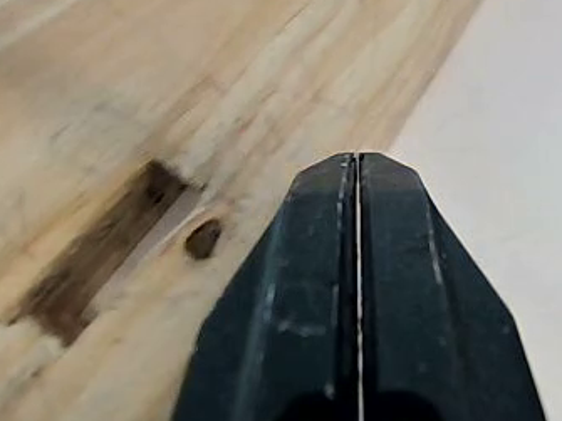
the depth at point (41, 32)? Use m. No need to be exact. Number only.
0.14
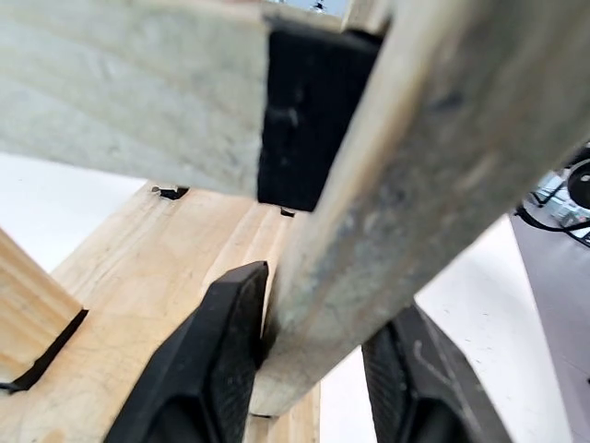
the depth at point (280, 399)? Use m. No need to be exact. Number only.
0.11
